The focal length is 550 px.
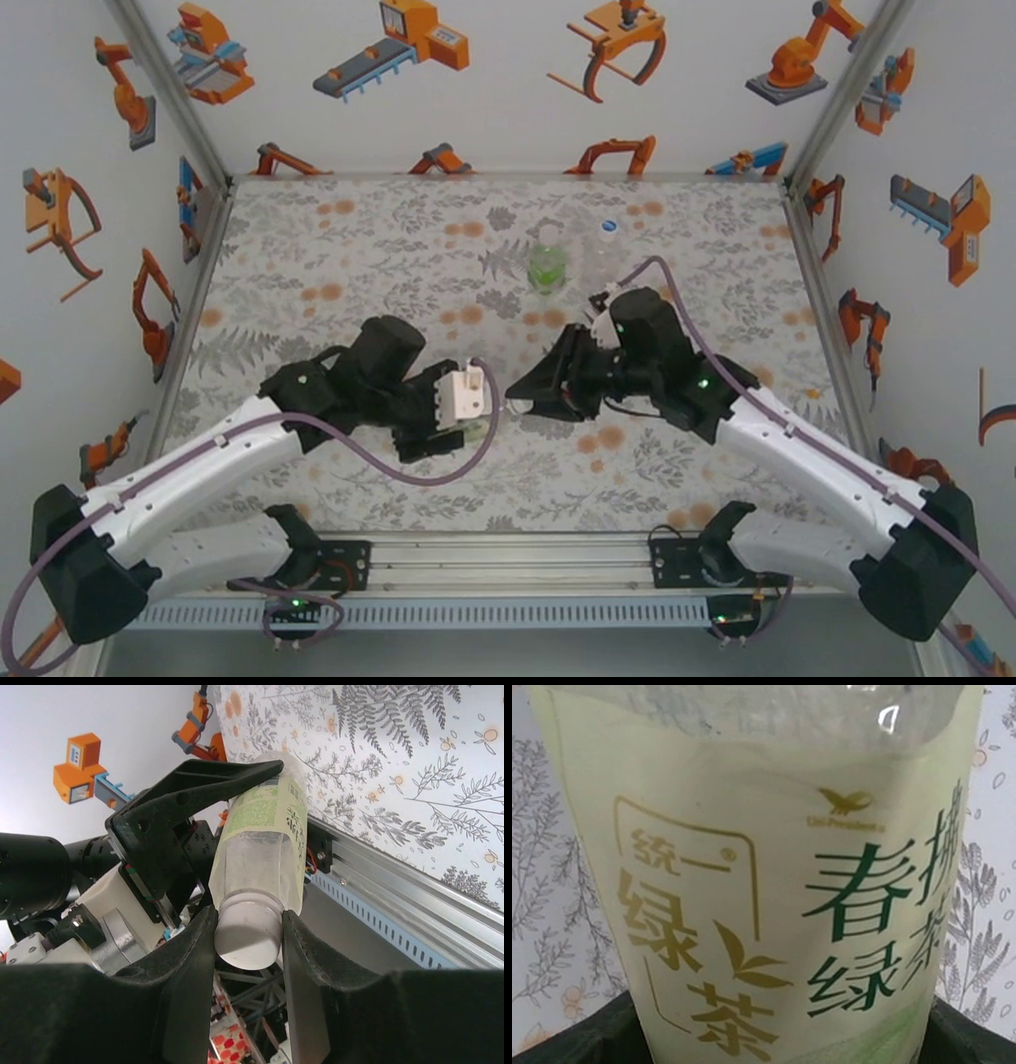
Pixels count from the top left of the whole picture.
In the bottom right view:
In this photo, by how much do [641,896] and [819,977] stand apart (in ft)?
0.090

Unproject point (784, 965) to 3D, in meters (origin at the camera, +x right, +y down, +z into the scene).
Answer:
(0.003, 0.013, 0.075)

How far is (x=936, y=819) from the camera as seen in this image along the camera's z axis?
0.231 ft

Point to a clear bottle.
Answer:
(758, 906)

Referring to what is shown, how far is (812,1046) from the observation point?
0.085m

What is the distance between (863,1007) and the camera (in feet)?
0.269

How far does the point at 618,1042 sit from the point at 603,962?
0.690ft

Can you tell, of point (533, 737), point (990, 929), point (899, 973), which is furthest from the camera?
point (533, 737)

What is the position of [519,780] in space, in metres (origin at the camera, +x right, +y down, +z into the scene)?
(-0.130, -0.050, 0.298)

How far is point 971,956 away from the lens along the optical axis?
0.264 meters

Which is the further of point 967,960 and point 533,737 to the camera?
point 533,737

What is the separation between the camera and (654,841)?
2.72 inches

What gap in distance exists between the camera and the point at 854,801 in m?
0.062

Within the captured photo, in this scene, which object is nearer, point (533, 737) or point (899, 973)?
point (899, 973)

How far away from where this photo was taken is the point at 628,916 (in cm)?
8.2

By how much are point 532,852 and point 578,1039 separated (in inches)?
9.04

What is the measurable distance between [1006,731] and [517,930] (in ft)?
0.898

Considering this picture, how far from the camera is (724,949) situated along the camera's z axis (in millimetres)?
75
